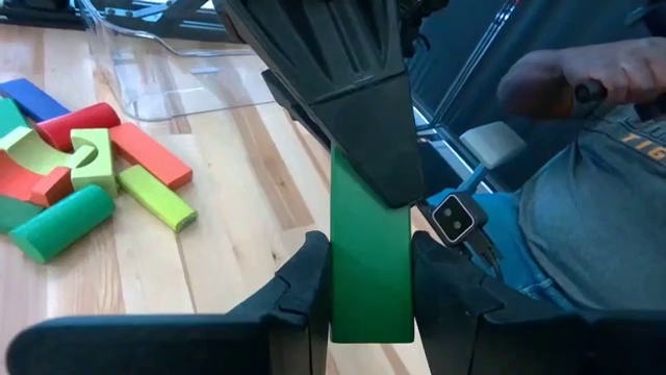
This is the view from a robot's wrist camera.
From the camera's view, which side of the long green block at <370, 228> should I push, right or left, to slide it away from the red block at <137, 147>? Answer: Left.
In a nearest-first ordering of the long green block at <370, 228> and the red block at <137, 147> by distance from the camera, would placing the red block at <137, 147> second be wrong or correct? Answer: Correct.
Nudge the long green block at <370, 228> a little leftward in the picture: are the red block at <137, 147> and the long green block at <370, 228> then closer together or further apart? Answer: Closer together.
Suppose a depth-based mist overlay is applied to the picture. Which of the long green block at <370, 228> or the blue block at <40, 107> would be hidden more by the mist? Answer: The blue block.
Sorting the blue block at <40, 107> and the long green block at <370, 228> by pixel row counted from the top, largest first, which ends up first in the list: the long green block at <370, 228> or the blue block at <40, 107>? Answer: The long green block.
